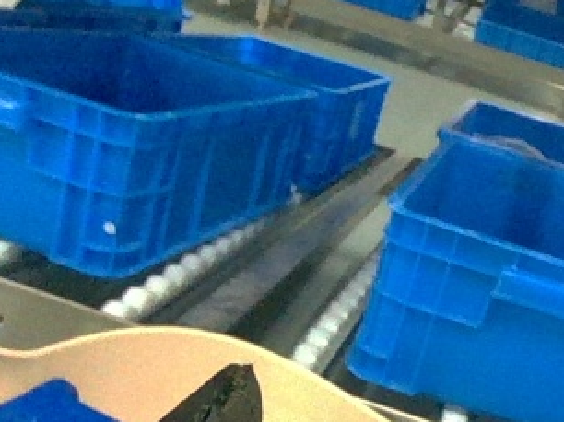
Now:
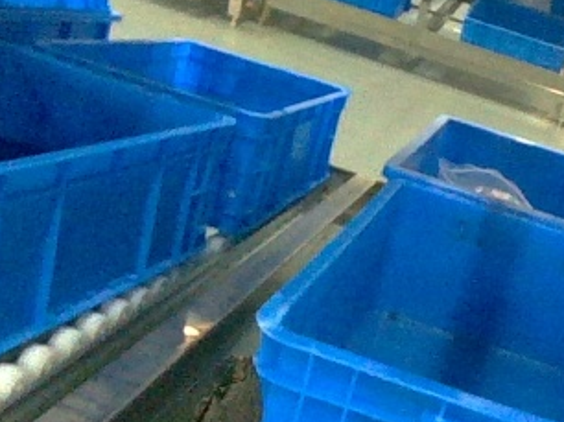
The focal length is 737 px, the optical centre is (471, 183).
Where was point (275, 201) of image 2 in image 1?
[337, 168]
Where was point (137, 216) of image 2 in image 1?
[251, 164]
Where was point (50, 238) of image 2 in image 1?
[203, 172]
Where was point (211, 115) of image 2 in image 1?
[296, 88]
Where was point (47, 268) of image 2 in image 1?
[199, 195]
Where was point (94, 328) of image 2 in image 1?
[225, 248]
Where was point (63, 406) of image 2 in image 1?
[227, 287]
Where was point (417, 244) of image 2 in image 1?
[466, 190]
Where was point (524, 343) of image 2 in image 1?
hidden
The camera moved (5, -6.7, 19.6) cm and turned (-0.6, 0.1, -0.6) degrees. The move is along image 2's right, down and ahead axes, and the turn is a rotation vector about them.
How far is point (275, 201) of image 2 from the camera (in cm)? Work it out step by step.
Match in image 1: (337, 168)
Lens distortion: small
With the camera's turn undone = (337, 168) rotated by (0.6, -0.1, 0.6) degrees = (336, 159)
Shift in x = 336 - 275 = 61 px
Pixels from centre = 336 - 471 = -135 px
Depth = (focal length * move right - pixels from centre * move ahead) / shift = (737 * 5 - (-135) * 19.6) / 61 = (3685 - (-2646)) / 61 = 6331 / 61 = 103.8 cm
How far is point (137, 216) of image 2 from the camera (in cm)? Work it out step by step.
Match in image 1: (251, 164)
Lens distortion: small
With the camera's turn undone = (251, 164) rotated by (0.6, -0.1, 0.6) degrees = (250, 154)
Shift in x = 250 - 137 = 113 px
Pixels from centre = 250 - 471 = -221 px
Depth = (focal length * move right - pixels from centre * move ahead) / shift = (737 * 5 - (-221) * 19.6) / 113 = (3685 - (-4331.6)) / 113 = 8016.6 / 113 = 70.9 cm
